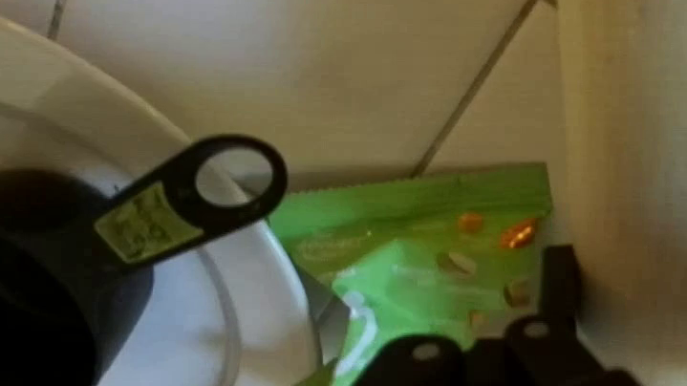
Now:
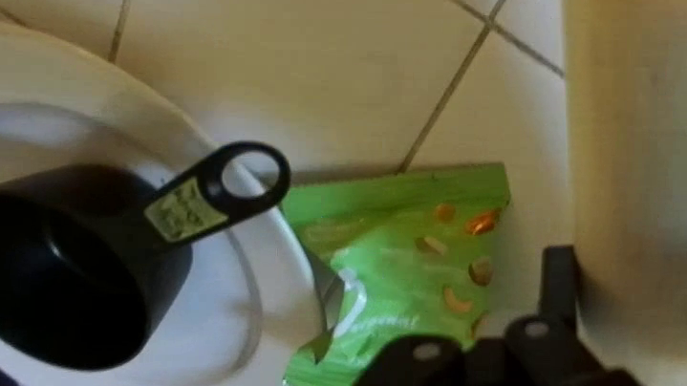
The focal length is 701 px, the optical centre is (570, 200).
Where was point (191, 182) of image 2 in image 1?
[155, 187]
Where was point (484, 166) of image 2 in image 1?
[522, 167]
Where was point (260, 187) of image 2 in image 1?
[243, 195]
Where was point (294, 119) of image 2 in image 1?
[284, 112]
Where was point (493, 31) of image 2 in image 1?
[542, 0]
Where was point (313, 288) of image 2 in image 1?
[307, 314]
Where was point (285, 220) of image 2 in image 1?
[272, 234]
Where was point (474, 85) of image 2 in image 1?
[512, 67]
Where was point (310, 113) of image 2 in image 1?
[304, 103]
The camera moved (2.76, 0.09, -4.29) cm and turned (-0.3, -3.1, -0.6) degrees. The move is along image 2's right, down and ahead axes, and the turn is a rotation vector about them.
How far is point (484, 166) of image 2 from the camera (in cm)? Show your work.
Match in image 1: (522, 167)
Lens distortion: small
Without the rotation = (522, 167) rotated by (0.3, 3.1, 0.6) degrees = (560, 163)
Shift in x = 560 − 484 = 76 px
Pixels from centre = 560 − 570 = -10 px
Depth = (focal length × move right − pixels from centre × move ahead) ÷ shift = (701 × 2.76 − (-10) × (-4.29)) ÷ 76 = (1934.76 − 42.9) ÷ 76 = 1891.86 ÷ 76 = 24.9 cm
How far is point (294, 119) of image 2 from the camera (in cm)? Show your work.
Match in image 1: (284, 112)
Lens distortion: small
Without the rotation = (284, 112) rotated by (0.3, 3.1, 0.6) degrees = (328, 107)
Shift in x = 328 − 294 = 34 px
Pixels from centre = 328 − 570 = -242 px
Depth = (focal length × move right − pixels from centre × move ahead) ÷ shift = (701 × 2.76 − (-242) × (-4.29)) ÷ 34 = (1934.76 − 1038.18) ÷ 34 = 896.58 ÷ 34 = 26.4 cm
